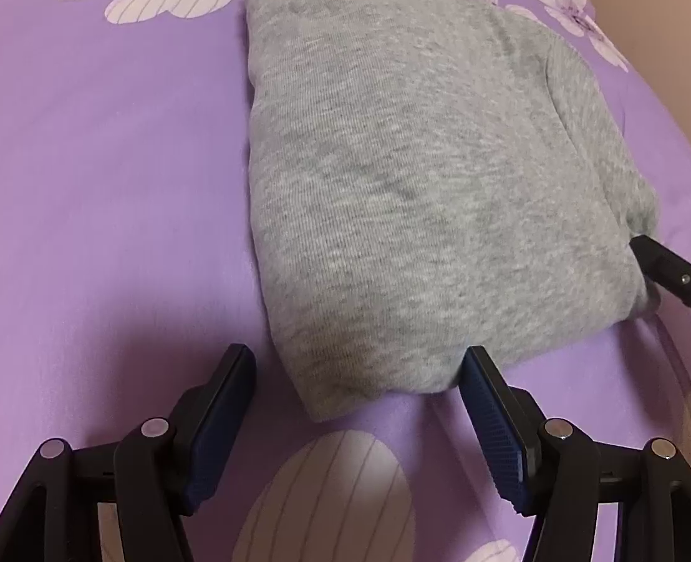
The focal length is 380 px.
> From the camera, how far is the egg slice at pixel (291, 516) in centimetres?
I'd need a view that shows the egg slice, and this one doesn't.
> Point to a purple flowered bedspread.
(50, 200)
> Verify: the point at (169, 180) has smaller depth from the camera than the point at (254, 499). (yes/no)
no
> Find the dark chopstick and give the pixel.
I don't see any dark chopstick in this image.
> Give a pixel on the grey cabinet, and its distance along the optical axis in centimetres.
This image doesn't seem to have a grey cabinet in it.
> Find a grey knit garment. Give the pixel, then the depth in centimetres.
(413, 175), 11.3 cm
